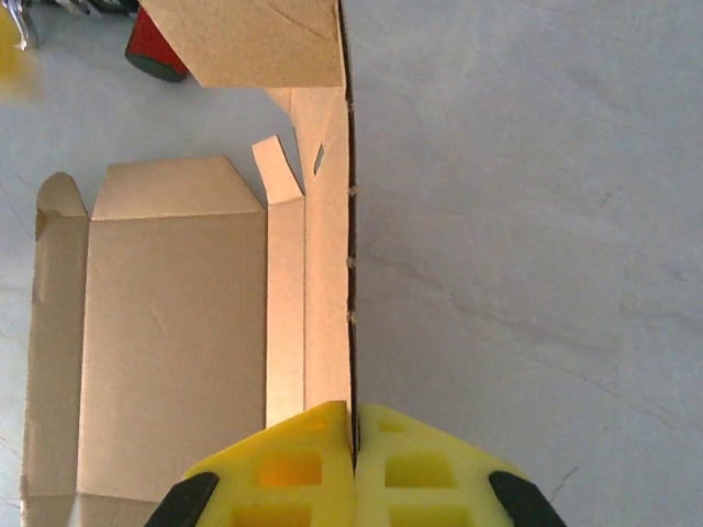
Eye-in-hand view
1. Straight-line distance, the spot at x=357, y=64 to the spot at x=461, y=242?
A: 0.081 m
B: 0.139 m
B
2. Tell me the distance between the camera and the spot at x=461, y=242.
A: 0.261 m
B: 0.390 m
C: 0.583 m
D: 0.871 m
A
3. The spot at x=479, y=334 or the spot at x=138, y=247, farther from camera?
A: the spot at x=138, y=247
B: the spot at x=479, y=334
A
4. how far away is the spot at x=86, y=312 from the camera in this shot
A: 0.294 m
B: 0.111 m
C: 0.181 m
A
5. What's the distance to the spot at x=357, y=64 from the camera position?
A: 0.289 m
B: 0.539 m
A
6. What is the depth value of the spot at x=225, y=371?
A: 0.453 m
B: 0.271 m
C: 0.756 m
B
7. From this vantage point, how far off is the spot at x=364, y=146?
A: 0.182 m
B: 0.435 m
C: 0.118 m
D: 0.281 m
D
